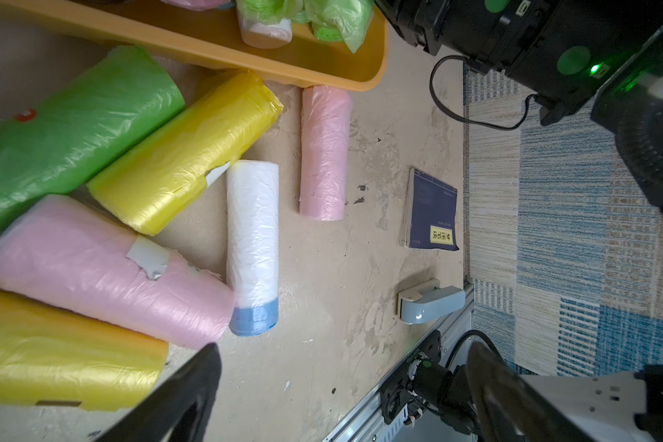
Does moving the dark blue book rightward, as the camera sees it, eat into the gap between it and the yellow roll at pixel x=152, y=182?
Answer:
no
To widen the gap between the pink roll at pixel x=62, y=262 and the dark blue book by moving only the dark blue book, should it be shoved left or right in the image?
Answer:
right
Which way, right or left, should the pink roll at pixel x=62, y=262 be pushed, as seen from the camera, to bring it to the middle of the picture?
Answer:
right
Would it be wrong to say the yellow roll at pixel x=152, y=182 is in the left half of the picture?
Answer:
no
